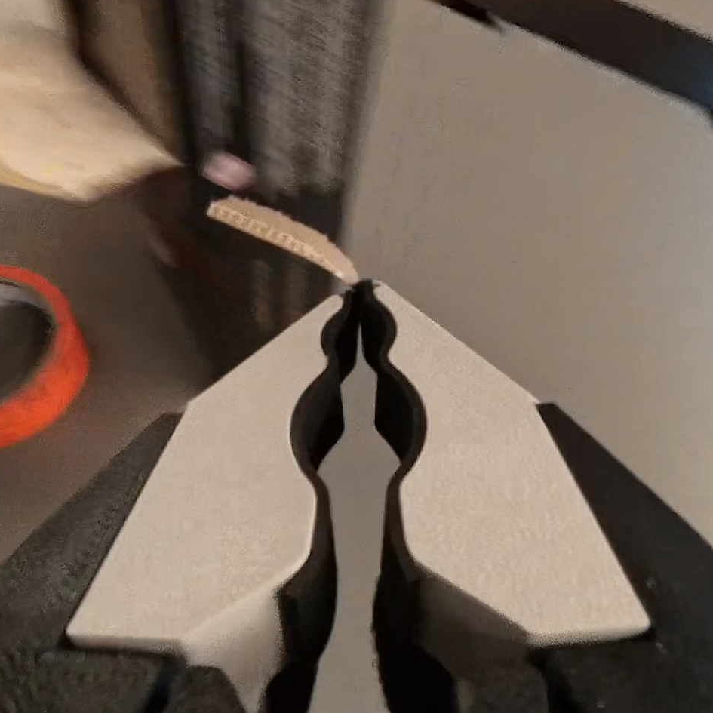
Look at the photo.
<question>What's the z-distance of the spot at pixel column 493, row 658 from the camera?</question>
<answer>2.6 inches.</answer>
<question>What's the z-distance of the spot at pixel column 245, row 531 from the camera?</question>
<answer>3.0 inches.</answer>
<question>What's the z-distance of the spot at pixel column 259, row 243 from the camera?</question>
<answer>8.6 inches.</answer>
<question>What's the z-distance of the spot at pixel column 606, row 78 from the camera?</question>
<answer>18.8 inches.</answer>
